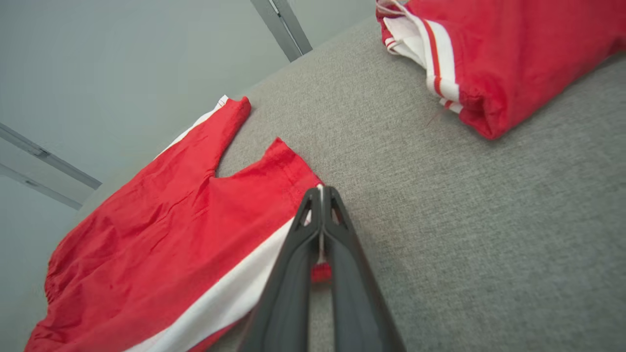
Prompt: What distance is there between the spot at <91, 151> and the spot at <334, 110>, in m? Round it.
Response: Approx. 1.01 m.

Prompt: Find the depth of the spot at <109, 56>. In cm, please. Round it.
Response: Approx. 62 cm.

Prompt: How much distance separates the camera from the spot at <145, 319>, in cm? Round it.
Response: Approx. 17 cm.

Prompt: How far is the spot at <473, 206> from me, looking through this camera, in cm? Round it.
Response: Approx. 12 cm.

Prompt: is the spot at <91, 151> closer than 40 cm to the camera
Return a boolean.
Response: False

